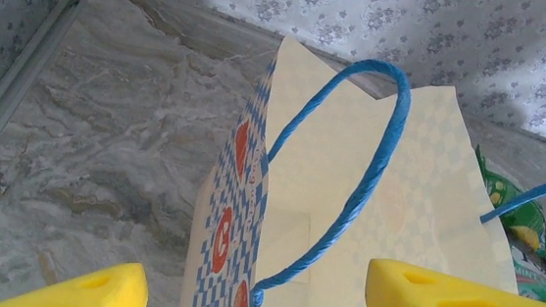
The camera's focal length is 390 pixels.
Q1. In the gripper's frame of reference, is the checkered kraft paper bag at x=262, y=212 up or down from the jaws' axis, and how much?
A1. 1.8 inches down

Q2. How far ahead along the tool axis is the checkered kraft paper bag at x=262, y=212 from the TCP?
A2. 3.5 inches

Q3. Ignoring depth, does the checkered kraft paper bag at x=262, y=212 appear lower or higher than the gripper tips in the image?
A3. higher

